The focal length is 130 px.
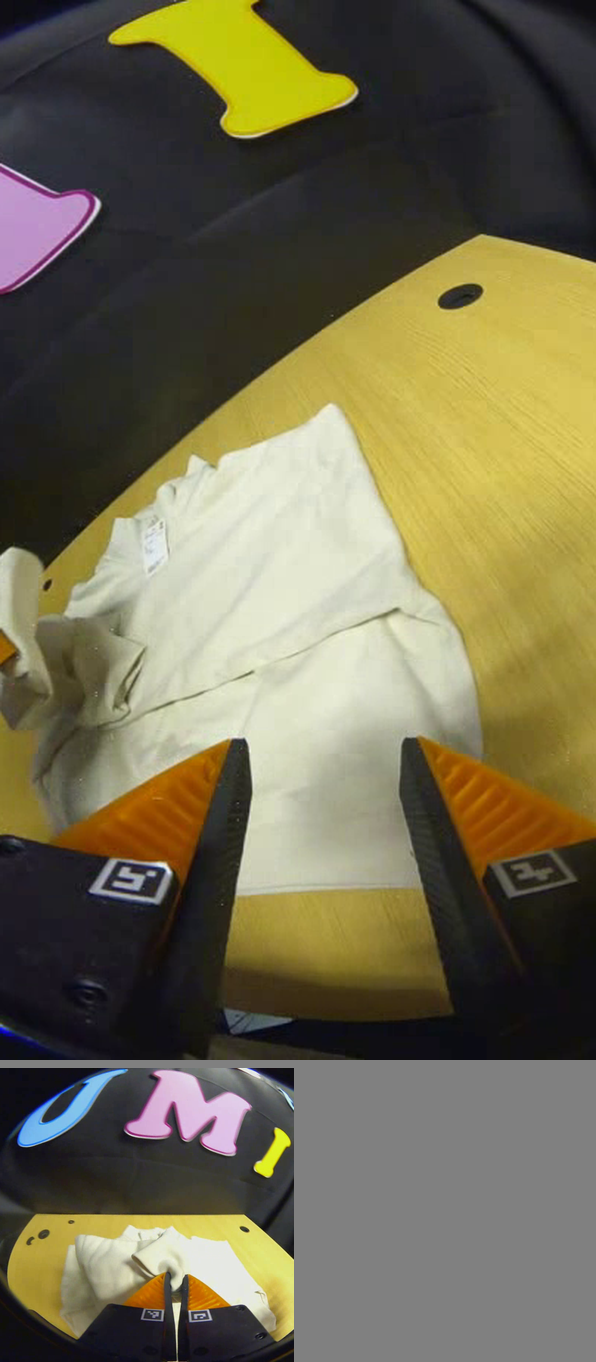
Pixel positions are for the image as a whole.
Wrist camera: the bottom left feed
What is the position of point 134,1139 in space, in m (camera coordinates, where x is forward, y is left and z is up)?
(0.285, 0.045, 0.219)

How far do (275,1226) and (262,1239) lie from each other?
1.098ft

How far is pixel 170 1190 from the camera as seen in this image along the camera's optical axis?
1.409 ft

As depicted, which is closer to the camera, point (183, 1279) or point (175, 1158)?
point (183, 1279)

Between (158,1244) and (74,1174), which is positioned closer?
(158,1244)

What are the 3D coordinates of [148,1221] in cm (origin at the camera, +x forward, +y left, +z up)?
(50.4, -0.7, -2.8)

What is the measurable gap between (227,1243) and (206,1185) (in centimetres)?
25.1

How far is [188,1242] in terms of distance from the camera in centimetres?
38.9

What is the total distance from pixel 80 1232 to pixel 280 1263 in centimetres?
76.7

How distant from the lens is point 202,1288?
92 millimetres

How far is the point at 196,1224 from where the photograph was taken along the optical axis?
0.497 meters

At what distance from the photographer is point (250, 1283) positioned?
228 millimetres

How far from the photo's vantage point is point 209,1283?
259 millimetres

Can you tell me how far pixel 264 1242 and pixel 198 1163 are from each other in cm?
47.6

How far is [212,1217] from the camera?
55.4 centimetres

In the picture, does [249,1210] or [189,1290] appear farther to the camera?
[249,1210]

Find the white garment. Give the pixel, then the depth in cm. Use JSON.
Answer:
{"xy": [109, 1268], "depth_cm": 17.3}

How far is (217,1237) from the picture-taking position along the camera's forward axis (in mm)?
429
